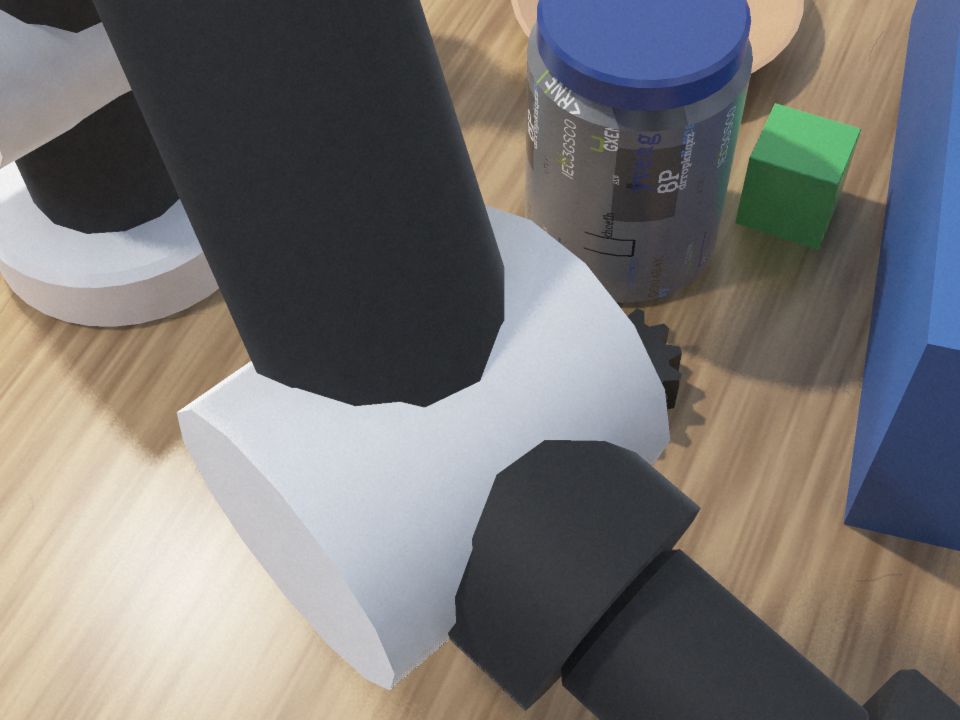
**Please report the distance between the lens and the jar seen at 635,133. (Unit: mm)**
approx. 461 mm

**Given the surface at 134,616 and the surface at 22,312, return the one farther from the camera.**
the surface at 22,312

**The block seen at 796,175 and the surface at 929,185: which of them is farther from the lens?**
the block seen at 796,175

